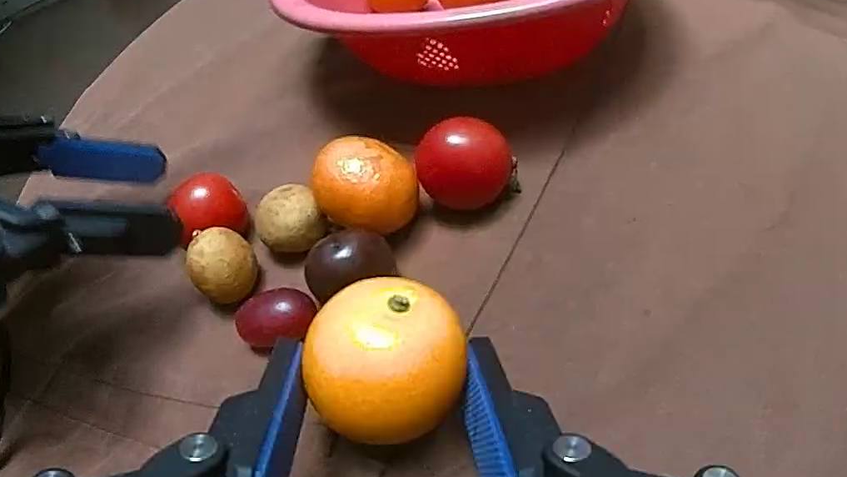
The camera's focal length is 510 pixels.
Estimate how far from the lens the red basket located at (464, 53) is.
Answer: I'd say 18.0 centimetres.
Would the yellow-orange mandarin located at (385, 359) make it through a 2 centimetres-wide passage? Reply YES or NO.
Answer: NO
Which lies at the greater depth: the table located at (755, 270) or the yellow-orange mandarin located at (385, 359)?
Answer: I'd go with the table.
